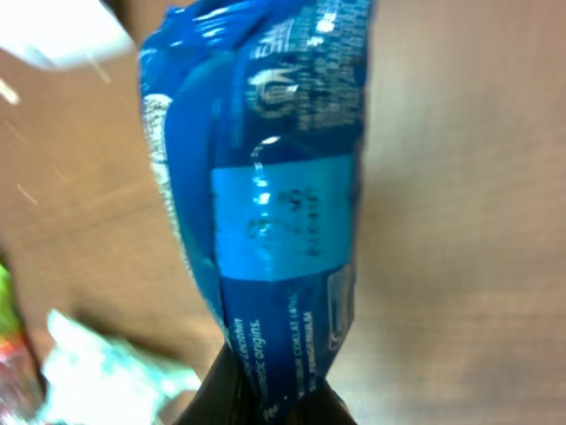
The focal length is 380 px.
[request] How much distance separates the camera from the point at column 229, row 137 (millimeters)?
[reply] 62 mm
[request] How far back from the lens is the point at column 258, row 263 (millimeters)?
[reply] 66 mm
[request] What is the depth value of the point at column 467, row 208 (millimeters)?
[reply] 253 mm
[request] From the camera's point of view, is the point at column 537, row 222 or the point at column 59, row 318 farther away?
[reply] The point at column 59, row 318
